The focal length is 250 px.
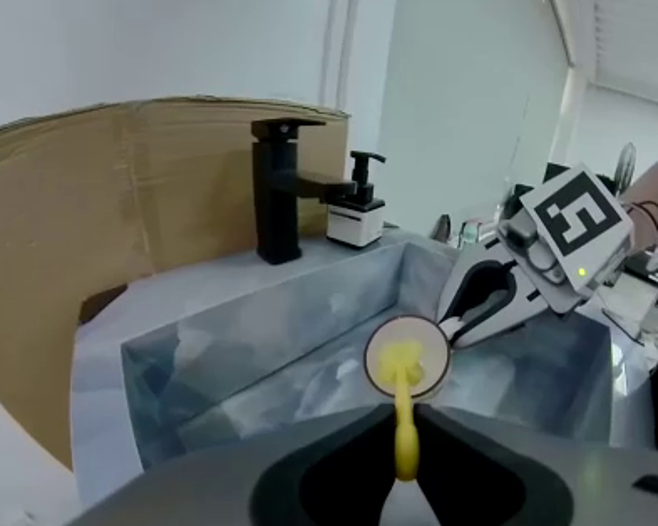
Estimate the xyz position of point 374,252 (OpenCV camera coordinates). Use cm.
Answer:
(6.8, -1.7, 38.2)

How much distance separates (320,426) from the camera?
0.256 feet

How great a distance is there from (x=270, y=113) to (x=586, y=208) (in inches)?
14.86

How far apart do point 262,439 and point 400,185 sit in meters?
0.97

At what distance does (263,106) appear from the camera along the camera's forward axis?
0.33 meters

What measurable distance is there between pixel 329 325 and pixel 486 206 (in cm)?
169.7

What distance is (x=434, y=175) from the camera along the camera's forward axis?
103.1 cm

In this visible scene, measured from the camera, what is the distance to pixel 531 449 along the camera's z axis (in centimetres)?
4.3

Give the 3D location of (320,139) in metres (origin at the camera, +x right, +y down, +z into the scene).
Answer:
(-0.019, -0.195, 0.393)

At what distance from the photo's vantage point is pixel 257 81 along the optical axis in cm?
33.9

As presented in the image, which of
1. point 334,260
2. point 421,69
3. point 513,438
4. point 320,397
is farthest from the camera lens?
point 421,69

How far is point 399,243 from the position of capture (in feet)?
1.37

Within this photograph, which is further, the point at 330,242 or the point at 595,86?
the point at 595,86

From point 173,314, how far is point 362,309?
27.1cm

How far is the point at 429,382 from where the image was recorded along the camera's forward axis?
17.8 cm

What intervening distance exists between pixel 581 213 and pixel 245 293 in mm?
319

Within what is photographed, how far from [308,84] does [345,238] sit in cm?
26.5

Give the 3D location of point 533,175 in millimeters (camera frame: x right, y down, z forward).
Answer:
(2168, -1043, 2128)

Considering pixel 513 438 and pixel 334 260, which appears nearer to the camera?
pixel 513 438

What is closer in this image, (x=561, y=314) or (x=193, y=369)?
(x=561, y=314)

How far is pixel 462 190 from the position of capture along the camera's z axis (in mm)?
1248

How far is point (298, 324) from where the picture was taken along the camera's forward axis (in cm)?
33.8

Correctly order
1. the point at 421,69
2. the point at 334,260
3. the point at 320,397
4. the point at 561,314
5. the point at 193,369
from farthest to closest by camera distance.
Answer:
the point at 421,69, the point at 334,260, the point at 320,397, the point at 193,369, the point at 561,314
